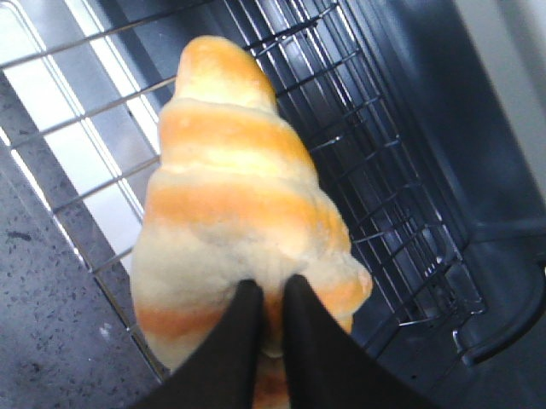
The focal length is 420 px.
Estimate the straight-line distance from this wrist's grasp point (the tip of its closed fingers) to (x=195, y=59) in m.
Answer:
0.08

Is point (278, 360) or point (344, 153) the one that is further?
point (344, 153)

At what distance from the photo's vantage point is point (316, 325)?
86 millimetres

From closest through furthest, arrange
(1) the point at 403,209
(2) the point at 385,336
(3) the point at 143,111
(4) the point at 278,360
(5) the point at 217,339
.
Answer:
(5) the point at 217,339
(4) the point at 278,360
(3) the point at 143,111
(2) the point at 385,336
(1) the point at 403,209

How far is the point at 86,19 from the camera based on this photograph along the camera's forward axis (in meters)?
0.18

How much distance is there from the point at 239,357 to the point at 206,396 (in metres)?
0.01

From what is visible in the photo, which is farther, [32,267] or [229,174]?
[32,267]

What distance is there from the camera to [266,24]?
25.0 cm

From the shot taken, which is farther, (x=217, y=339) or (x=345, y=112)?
(x=345, y=112)

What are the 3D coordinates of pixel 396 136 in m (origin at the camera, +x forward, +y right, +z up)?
(0.291, 0.083, 0.041)

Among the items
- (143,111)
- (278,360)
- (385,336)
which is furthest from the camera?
(385,336)

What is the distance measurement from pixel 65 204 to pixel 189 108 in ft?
0.36

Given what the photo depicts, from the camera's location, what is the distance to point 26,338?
0.18 metres

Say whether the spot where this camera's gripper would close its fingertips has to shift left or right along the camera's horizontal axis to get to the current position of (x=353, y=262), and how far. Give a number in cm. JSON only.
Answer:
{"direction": "right", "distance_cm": 2.3}

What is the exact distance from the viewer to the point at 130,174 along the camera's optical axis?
18.1cm

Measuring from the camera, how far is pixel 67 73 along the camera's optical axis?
0.569 ft

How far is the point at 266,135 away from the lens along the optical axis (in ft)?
0.40

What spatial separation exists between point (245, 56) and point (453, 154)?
0.664 feet

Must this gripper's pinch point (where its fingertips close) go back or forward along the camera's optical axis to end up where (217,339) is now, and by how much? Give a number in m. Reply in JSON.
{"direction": "back", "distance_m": 0.035}

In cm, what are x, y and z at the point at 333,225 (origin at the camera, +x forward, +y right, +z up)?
(12.3, 1.7, -0.9)

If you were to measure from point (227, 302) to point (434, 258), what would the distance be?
0.22m

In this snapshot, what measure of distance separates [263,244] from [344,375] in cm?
4.6

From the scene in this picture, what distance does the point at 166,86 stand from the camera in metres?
0.20

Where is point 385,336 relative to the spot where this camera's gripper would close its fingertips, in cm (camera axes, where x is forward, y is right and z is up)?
(14.2, 6.7, -5.5)

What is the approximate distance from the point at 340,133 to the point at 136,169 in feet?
0.46

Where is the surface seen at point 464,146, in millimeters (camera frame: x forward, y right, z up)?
(284, 127, 33)

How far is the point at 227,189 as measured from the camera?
113 millimetres
